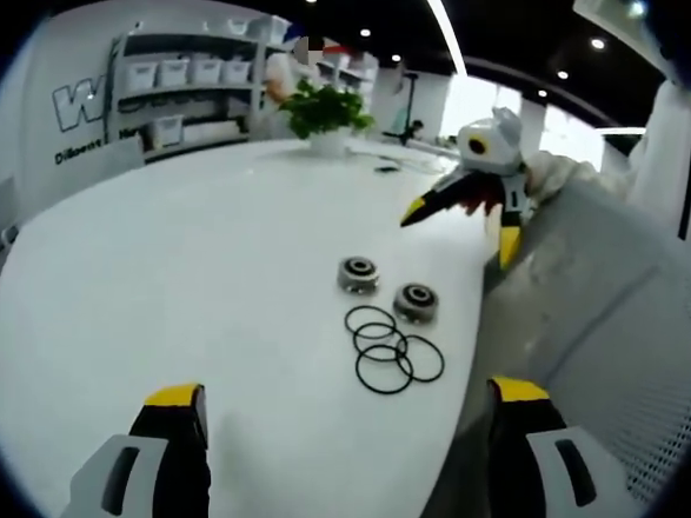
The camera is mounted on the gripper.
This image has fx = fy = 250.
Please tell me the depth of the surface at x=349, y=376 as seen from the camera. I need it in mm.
That's 162 mm.

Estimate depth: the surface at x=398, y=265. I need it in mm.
The camera is 294 mm from the surface at x=398, y=265.

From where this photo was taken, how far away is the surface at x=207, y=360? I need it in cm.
About 15.2 cm.

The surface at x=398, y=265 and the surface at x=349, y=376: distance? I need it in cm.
It comes to 16.3 cm.

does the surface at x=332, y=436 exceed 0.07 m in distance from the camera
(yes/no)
Yes.

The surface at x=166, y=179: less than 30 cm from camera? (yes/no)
No.

